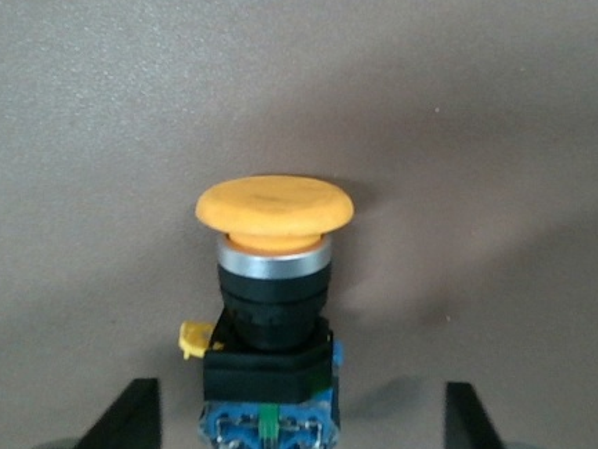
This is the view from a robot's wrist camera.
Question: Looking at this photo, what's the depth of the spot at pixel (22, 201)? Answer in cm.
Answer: Maybe 15.9 centimeters.

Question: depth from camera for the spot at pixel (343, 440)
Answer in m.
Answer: The camera is 0.170 meters from the spot at pixel (343, 440).

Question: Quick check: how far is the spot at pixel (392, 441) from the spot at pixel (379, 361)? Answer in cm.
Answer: My estimate is 2.8 centimeters.

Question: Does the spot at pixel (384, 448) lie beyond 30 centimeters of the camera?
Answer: no

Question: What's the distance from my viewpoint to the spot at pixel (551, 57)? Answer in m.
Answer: Its depth is about 0.136 meters.

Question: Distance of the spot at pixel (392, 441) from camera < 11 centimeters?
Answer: no

